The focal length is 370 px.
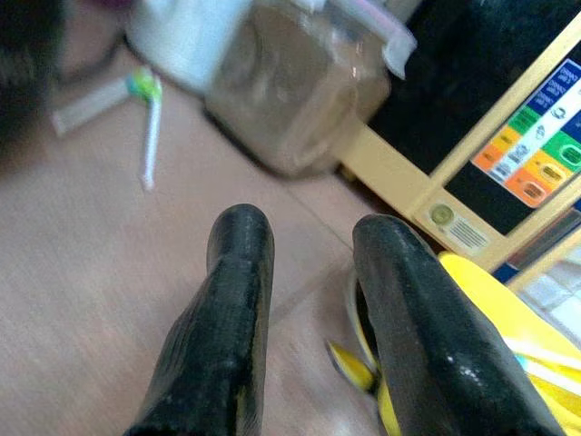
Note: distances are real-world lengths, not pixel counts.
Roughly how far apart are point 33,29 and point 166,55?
21.1cm

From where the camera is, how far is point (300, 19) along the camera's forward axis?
254mm

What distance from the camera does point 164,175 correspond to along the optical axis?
22.3 cm

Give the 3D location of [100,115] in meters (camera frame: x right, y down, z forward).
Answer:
(-0.122, -0.064, 0.231)

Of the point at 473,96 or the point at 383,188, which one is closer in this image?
the point at 473,96

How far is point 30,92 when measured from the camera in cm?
13.8

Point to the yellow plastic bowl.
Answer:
[508,335]

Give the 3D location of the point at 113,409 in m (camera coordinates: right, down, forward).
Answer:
(-0.057, 0.061, 0.115)

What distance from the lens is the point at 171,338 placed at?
63 millimetres

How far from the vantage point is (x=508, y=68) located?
0.29 metres

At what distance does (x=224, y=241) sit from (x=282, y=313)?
11.3 centimetres

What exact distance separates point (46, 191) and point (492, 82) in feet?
1.05

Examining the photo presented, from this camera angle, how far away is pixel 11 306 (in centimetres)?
12.1

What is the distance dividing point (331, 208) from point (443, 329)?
26.8 cm

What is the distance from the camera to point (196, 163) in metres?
0.26

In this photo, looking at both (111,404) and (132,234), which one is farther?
(132,234)

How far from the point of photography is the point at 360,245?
0.10 m

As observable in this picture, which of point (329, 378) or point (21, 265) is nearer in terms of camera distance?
point (21, 265)
